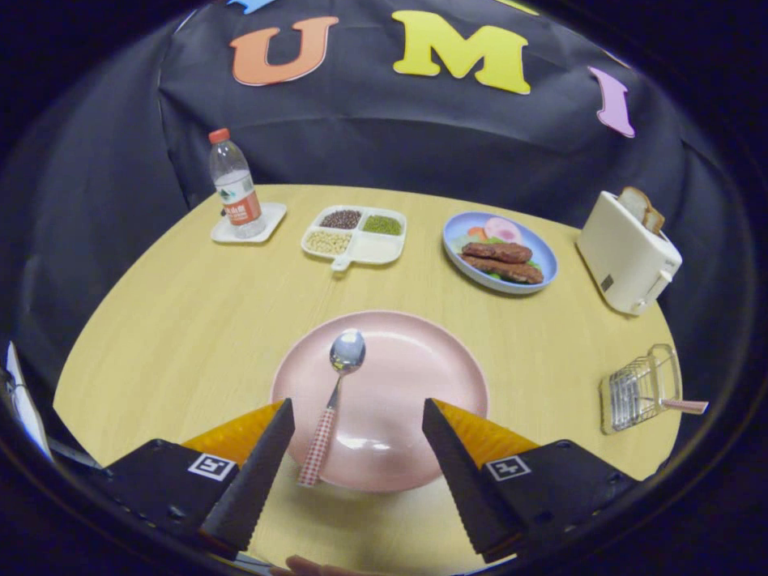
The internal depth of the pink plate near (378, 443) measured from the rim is 2.3 cm.
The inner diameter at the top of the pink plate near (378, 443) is 19.7 cm.
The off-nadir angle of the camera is 41 deg.
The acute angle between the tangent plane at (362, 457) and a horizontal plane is 15 deg.
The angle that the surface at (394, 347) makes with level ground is 6 deg.
